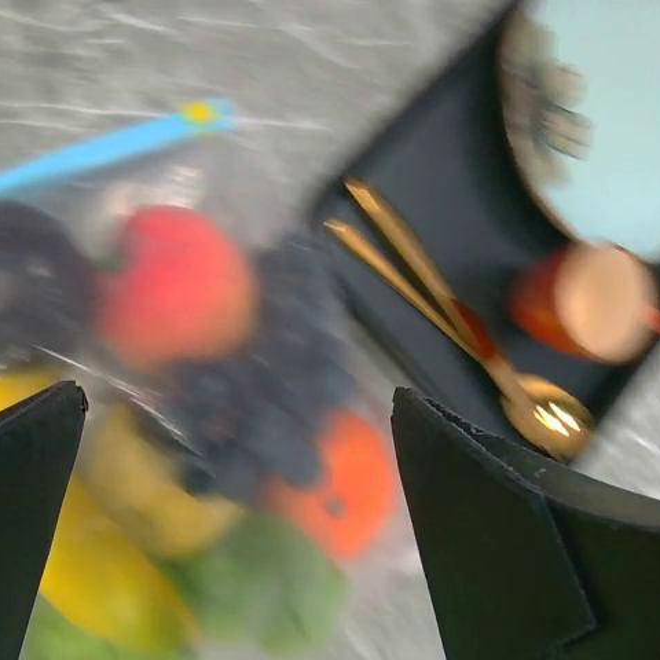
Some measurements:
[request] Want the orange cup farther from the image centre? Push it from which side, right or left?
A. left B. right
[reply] A.
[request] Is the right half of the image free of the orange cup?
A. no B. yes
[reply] A.
